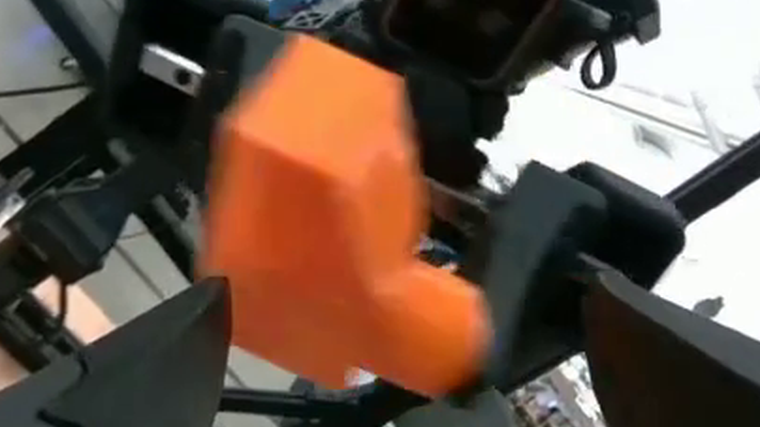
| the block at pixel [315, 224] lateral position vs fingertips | Left by 1.6 cm |
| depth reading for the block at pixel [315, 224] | 10.1 cm |
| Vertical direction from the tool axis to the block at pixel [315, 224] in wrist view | Up |
